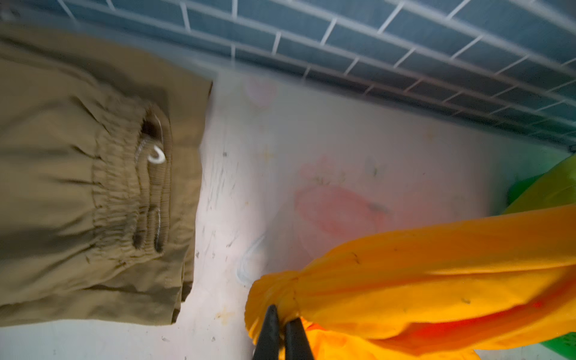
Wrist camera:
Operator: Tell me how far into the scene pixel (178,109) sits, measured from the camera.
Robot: 25.6 cm
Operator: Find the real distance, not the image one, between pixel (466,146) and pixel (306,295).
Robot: 52.4 cm
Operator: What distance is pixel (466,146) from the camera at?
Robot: 42.5 cm
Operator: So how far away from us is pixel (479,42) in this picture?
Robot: 26.7 cm
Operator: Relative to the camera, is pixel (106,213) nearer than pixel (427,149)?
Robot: yes
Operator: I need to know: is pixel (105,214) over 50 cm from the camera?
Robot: no
